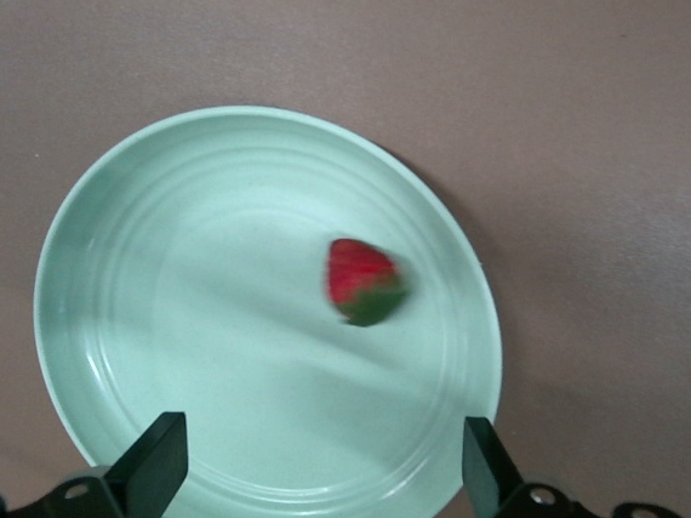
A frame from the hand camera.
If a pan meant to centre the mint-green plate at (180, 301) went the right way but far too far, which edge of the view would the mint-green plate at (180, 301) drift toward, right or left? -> right
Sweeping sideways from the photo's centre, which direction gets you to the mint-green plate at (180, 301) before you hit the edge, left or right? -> left
